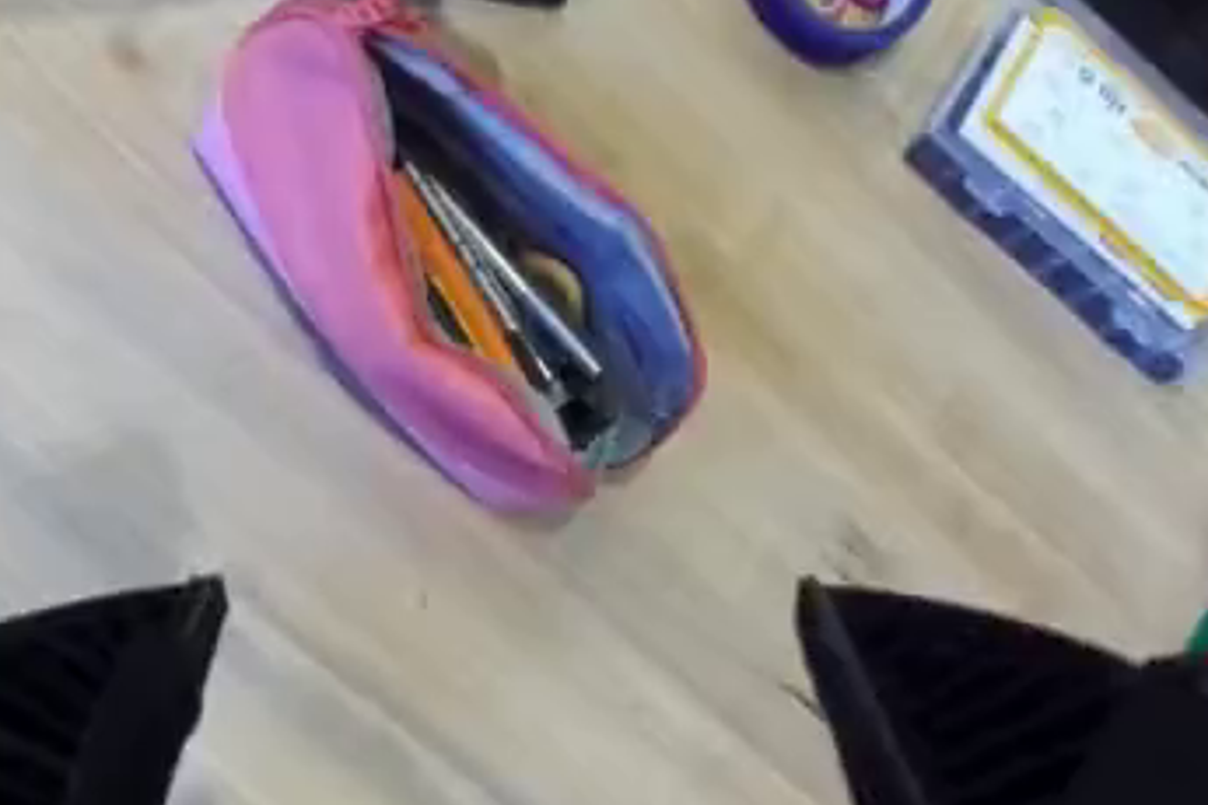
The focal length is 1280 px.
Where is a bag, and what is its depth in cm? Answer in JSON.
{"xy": [348, 96], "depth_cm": 45.3}
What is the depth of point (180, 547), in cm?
48.6
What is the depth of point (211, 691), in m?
0.478
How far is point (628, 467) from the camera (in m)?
0.559
